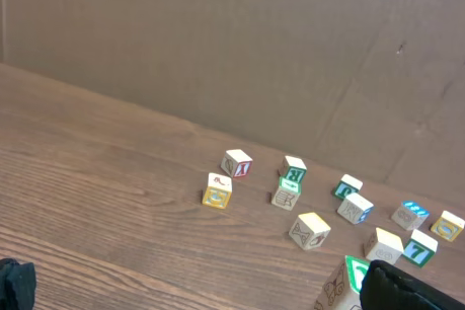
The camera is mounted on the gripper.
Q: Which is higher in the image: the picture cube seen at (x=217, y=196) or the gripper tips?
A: the picture cube seen at (x=217, y=196)
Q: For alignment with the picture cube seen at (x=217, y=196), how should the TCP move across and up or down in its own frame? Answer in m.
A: right by 0.039 m, down by 0.143 m
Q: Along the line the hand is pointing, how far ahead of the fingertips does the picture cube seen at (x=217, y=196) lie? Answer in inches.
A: 10.8 in
